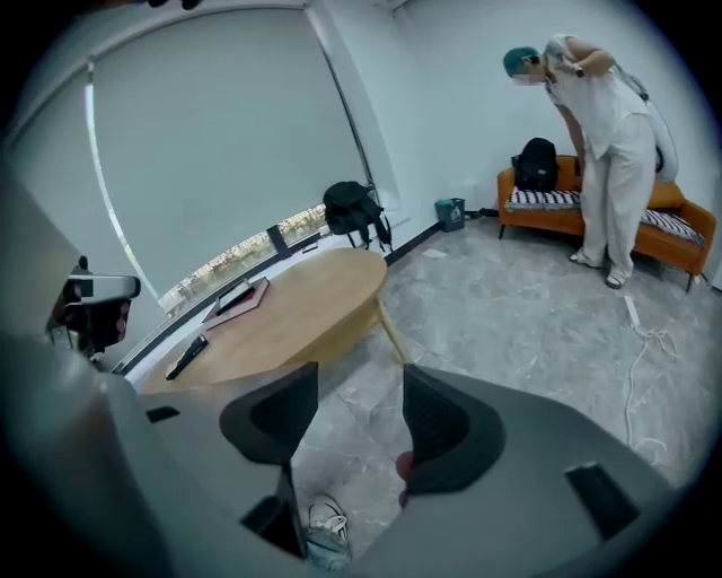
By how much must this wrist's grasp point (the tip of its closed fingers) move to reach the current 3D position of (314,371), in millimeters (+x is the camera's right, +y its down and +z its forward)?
(-20, -5, -21)

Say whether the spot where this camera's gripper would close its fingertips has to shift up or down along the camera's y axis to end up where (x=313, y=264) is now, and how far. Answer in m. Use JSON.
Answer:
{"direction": "up", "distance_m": 0.123}

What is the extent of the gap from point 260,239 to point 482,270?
148.8 centimetres

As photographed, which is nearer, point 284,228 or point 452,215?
point 284,228

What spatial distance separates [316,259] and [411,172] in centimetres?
114.3

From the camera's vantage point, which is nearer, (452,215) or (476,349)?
(476,349)

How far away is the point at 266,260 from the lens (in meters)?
1.045

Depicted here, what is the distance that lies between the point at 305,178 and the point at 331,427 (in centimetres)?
132.8

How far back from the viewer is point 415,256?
1.345m

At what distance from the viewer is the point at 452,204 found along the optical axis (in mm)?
1393

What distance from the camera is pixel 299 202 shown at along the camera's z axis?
102.3cm

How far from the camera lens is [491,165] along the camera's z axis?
1.249 metres

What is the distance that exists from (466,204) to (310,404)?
7.290 ft

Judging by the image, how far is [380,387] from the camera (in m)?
0.583

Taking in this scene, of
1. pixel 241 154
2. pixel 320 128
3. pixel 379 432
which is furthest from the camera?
pixel 320 128

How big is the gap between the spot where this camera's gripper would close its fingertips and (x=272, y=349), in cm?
27.3

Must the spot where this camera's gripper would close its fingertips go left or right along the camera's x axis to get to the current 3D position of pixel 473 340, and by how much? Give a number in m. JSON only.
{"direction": "right", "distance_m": 0.460}

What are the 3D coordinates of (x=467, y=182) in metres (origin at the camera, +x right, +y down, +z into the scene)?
(1.127, -1.093, 1.527)

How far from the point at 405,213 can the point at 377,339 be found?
3.337 feet

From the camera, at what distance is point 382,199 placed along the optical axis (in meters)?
1.356

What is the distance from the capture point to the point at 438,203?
1498 mm

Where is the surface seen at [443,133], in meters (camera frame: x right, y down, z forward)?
(0.850, -1.579, 1.362)

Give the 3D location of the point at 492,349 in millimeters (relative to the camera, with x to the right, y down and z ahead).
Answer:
(503, 258, 551)

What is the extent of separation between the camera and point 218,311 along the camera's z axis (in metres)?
0.440

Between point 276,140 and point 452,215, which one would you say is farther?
point 452,215

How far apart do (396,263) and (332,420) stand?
112.5 centimetres

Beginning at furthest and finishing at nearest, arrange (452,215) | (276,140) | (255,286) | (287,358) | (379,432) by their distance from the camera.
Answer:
(452,215)
(276,140)
(255,286)
(379,432)
(287,358)
